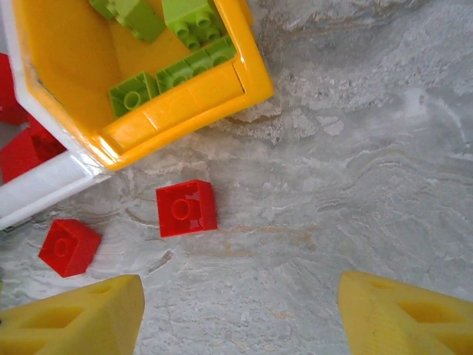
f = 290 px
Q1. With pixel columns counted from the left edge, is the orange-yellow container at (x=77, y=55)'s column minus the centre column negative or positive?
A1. negative

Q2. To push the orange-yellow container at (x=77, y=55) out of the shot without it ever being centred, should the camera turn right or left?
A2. right

